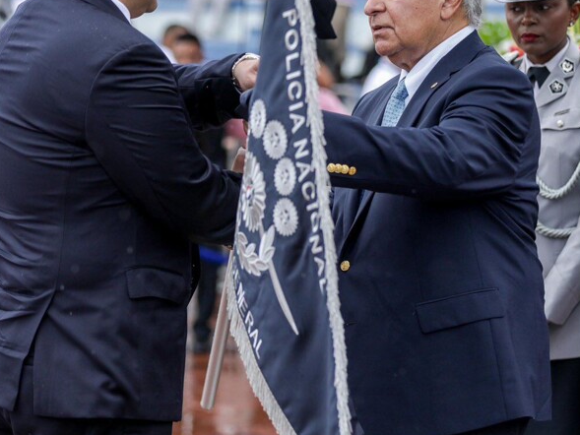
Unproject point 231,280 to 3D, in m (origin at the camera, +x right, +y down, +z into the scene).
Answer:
(-0.14, 0.15, 3.64)

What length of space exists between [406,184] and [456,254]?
0.30 meters

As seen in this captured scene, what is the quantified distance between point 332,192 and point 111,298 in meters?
0.68

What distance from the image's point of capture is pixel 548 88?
4.99m

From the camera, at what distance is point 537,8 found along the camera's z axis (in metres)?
4.90

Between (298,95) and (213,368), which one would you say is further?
(213,368)

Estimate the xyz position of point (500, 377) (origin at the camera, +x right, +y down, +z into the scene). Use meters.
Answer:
(0.49, 0.37, 3.53)

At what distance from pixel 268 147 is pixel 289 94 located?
12cm

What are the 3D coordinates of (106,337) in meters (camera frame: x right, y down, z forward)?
(-0.43, 0.28, 3.56)

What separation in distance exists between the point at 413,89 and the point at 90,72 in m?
0.81

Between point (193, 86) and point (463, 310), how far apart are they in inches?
36.9

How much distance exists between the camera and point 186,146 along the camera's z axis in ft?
11.7

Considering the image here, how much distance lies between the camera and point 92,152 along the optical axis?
11.7 feet

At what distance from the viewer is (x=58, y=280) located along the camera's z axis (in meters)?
3.56

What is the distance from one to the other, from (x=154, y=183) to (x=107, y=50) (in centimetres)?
33

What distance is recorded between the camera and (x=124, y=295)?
11.7ft

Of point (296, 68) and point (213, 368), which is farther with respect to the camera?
point (213, 368)

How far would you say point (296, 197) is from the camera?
329 centimetres

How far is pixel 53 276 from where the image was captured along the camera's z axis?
3563 mm

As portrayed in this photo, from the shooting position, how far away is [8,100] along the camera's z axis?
3.64 metres
